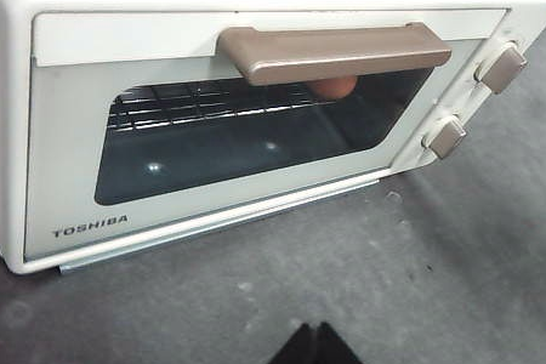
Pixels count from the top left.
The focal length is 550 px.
(1) Relative to my fingertips, how far to the side is the egg (cm)?
Solution: 1.1 cm right
(2) pointing at the handle: required horizontal and vertical move
In cm, please.
Solution: 0.2 cm right, then 4.8 cm up
(3) how far do the fingers have to go forward to get to the handle
In cm, please.
Solution: 15.6 cm
(4) Ignoring left-right and up-down, how far ahead of the fingers along the tool axis is the egg (cm)?
Solution: 24.1 cm
(5) Up or down from the gripper's aim in the wrist cam: how far to the egg (cm)?
Solution: 1.9 cm up
